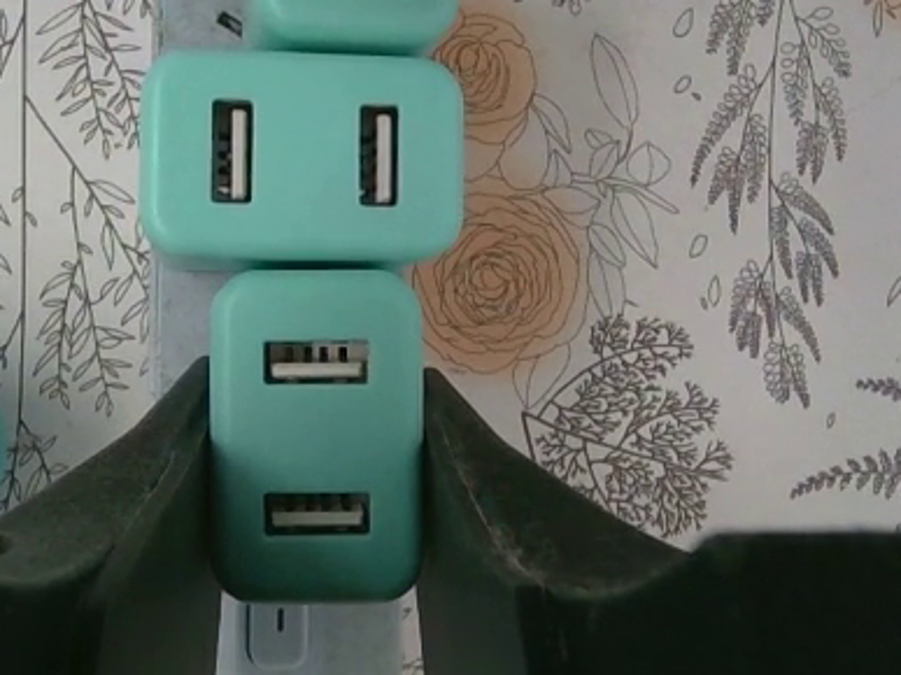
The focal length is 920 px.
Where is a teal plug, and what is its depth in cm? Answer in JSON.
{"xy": [315, 350], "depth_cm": 11.0}
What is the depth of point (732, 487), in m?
0.196
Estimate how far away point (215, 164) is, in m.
0.109
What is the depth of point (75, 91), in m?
0.178
